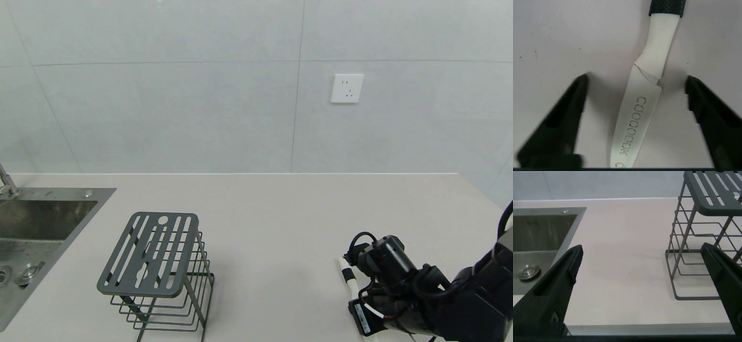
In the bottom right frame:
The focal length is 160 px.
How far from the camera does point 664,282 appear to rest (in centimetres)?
34.2

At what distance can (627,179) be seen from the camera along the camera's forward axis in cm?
65.4

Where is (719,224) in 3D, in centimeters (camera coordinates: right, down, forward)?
(30.6, -10.9, 50.5)

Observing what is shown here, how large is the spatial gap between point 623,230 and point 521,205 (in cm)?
50.4

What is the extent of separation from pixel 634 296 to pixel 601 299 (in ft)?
0.22

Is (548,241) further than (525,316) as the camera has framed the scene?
Yes

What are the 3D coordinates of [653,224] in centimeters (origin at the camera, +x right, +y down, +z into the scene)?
(8.6, -11.1, 52.6)

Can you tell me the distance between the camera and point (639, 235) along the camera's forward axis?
47.6 centimetres

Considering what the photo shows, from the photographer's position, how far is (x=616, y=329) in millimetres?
282

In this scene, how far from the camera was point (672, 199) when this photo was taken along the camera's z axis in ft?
2.19

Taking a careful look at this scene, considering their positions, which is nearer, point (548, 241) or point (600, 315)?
point (600, 315)

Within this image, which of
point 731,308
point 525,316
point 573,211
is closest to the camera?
point 525,316

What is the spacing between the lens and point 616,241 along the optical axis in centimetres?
45.9

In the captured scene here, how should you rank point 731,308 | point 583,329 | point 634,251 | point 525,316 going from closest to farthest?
point 525,316
point 731,308
point 583,329
point 634,251

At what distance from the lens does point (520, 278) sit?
1.842ft

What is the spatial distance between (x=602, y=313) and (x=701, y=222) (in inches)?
17.52

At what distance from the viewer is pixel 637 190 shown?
683 mm

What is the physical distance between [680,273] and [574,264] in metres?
0.29

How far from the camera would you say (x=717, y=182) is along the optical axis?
233 mm

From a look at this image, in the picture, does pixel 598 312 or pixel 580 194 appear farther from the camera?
pixel 580 194

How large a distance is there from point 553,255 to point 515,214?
211 mm

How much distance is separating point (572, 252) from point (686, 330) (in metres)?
0.26

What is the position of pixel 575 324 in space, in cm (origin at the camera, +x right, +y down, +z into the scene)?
(-9.5, 12.5, 28.1)
